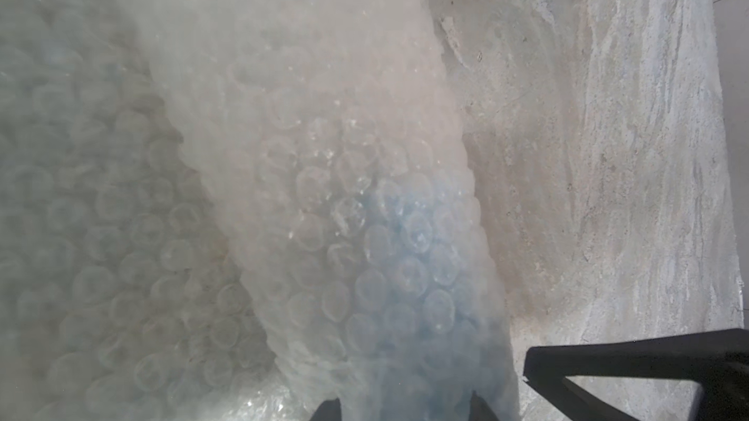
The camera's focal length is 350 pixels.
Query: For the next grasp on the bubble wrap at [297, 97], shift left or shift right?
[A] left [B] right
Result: [A]
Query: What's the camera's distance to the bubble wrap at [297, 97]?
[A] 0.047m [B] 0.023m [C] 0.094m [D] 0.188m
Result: [C]
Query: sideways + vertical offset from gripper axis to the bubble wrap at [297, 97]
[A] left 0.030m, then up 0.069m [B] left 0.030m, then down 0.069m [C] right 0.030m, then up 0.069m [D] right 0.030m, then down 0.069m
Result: [A]
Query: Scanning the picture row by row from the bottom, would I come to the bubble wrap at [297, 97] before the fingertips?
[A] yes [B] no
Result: [B]
